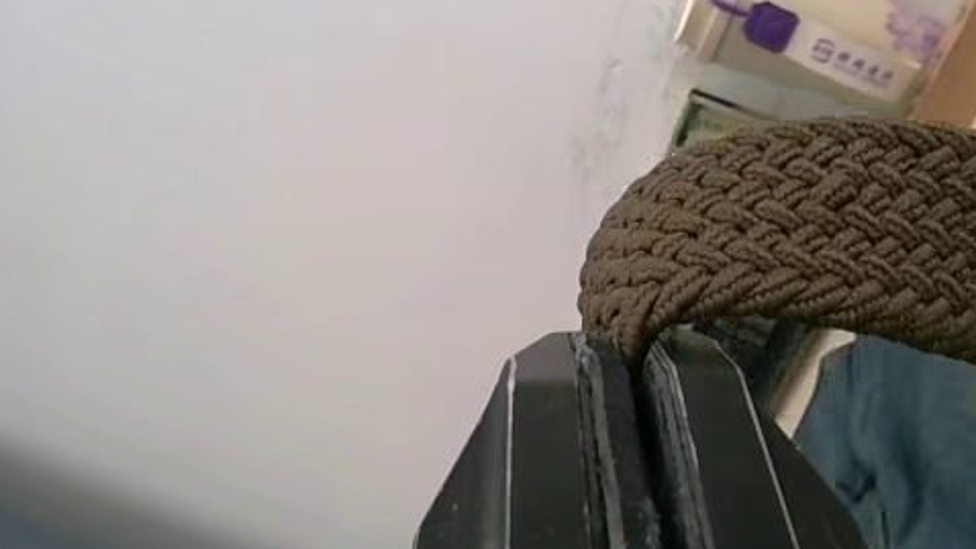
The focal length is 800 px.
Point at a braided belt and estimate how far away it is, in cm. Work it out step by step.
Pixel: (940, 250)
Edge pixels: (902, 342), (916, 122)
Size in the image = √((916 − 902)² + (342 − 122)²) = 220 px
Actual size ≈ 2.5 cm
Distance from the camera = focal length × actual size ÷ size in the image = 800 × 2.5 ÷ 220 = 9.1 cm
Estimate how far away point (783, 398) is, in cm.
63.3
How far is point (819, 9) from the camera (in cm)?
54.1
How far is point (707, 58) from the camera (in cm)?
54.2
